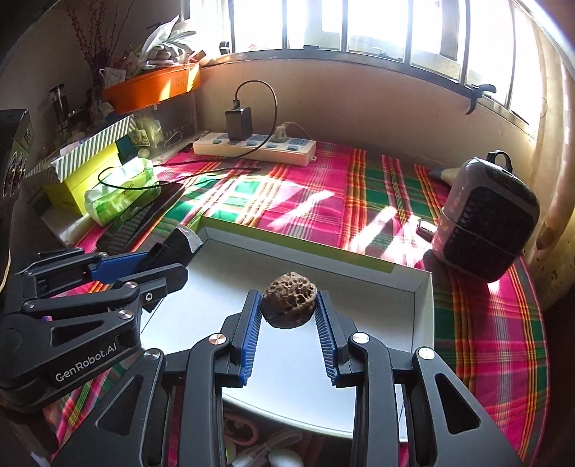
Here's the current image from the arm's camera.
**If you slide a card upward over the picture from the bottom, which of the power strip or the brown pitted walnut disappears sooner?**
the brown pitted walnut

**If the power strip and the brown pitted walnut swapped places, would the power strip look bigger to the camera afterward?**
yes

**If someone said the brown pitted walnut is nearer the camera than the power strip, would they be right or wrong?**
right

